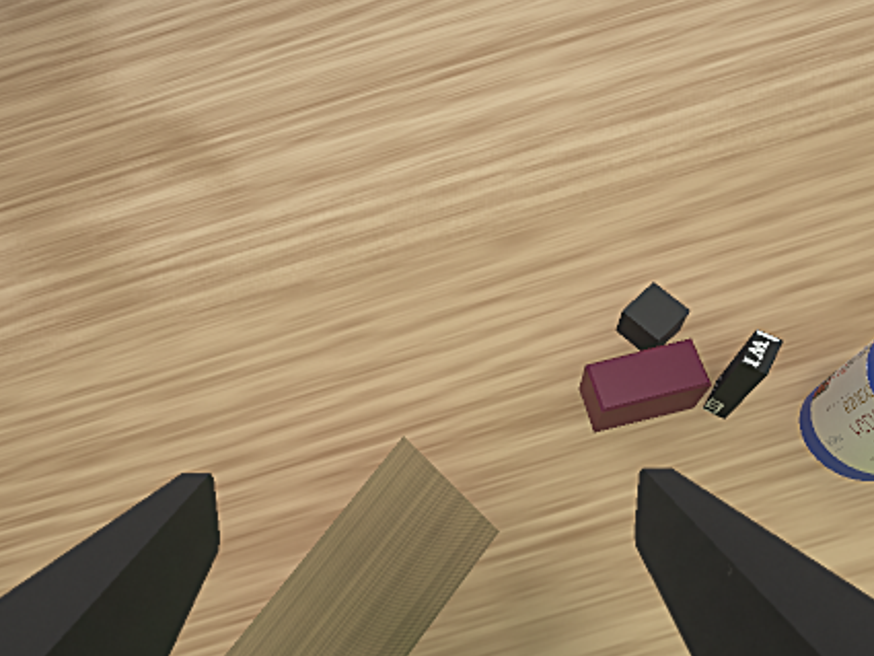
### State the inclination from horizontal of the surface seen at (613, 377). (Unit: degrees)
0

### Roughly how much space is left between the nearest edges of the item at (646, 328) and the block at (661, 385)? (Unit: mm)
8

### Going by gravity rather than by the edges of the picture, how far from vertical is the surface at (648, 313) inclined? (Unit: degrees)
89

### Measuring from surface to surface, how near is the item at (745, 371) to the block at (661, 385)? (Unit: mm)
5

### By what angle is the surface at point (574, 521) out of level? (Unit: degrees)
0

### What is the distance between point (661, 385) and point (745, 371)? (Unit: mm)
40

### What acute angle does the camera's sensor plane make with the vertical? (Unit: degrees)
64

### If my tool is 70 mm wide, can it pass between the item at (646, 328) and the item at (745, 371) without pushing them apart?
no

